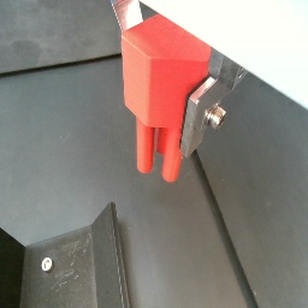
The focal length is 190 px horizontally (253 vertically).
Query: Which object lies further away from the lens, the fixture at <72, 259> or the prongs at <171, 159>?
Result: The fixture
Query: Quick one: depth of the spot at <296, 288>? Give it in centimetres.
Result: 16.3 cm
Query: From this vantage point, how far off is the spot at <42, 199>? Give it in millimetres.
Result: 232 mm
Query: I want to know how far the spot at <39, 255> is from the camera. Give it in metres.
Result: 0.196 m
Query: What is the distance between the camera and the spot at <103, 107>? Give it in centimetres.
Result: 30.8 cm
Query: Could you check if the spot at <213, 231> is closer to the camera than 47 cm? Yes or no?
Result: Yes
